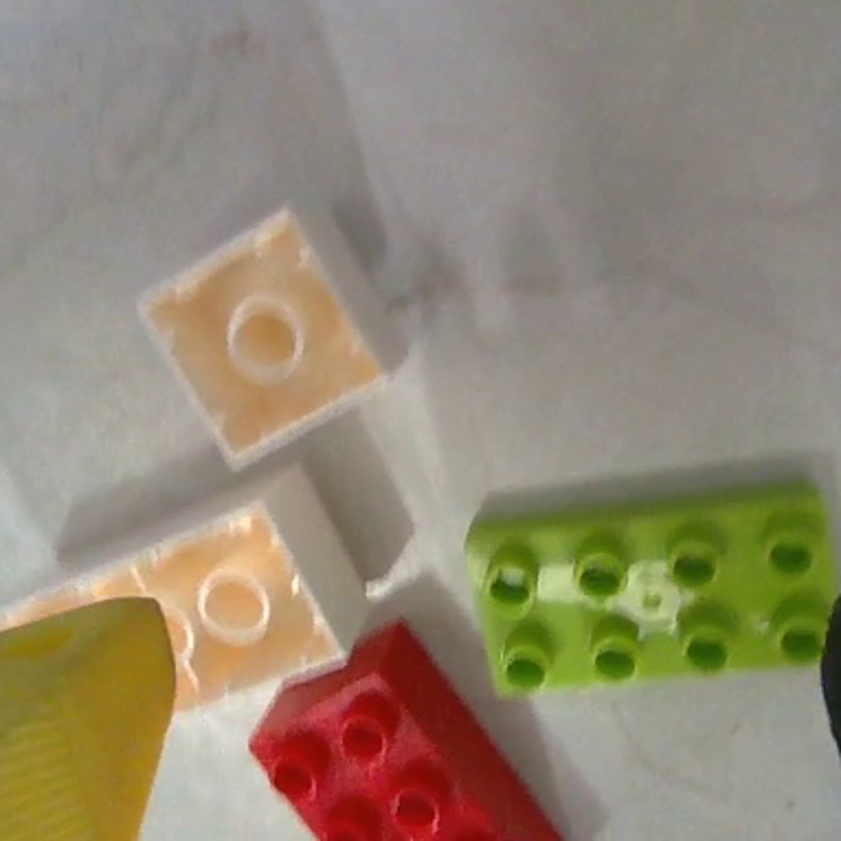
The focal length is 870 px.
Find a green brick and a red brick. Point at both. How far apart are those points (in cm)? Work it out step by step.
Green brick: at (655, 589), depth ≈ 15.2 cm
Red brick: at (398, 754), depth ≈ 15.6 cm
Gap in the image plane ≈ 5.6 cm
Depth gap = 15.6 - 15.2 = 0.4 cm
Distance = √(gap in the image plane² + depth gap²) = √(5.6² + 0.4²) = 5.6 cm
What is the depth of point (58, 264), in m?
0.166
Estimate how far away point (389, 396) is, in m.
0.163
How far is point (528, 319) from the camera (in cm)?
15.6
